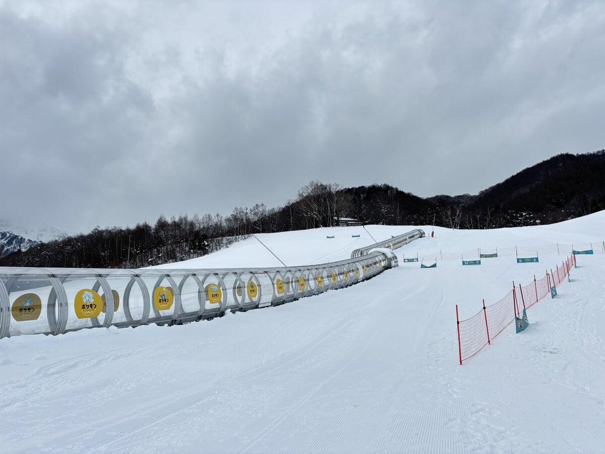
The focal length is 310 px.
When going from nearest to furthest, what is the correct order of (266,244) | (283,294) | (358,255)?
(283,294) < (358,255) < (266,244)

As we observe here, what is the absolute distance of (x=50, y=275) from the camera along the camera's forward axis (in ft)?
27.5

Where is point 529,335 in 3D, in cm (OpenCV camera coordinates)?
(639, 305, 877)

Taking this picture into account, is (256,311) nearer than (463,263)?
Yes

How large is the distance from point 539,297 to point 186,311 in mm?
15264

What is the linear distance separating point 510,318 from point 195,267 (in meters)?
38.5

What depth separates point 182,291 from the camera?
11.4 m

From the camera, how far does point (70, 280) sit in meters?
8.74

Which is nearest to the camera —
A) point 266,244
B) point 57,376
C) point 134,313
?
point 57,376

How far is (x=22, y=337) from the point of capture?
24.0ft

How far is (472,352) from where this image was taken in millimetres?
7781

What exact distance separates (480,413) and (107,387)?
6.38 metres

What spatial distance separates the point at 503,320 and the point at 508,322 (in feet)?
1.54

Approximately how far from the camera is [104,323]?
9.11m

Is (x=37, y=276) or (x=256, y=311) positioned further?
(x=256, y=311)

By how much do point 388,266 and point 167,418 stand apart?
30595 millimetres

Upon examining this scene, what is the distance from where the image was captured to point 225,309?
42.5ft

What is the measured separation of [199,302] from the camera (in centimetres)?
1183

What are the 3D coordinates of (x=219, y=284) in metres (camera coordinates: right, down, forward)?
(-3.43, 2.39, 12.86)

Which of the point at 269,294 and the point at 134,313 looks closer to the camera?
the point at 134,313

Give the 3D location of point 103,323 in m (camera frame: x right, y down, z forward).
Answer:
(-5.81, 2.82, 9.08)

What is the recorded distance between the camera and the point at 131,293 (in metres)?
10.0

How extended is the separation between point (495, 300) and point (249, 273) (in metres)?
12.2
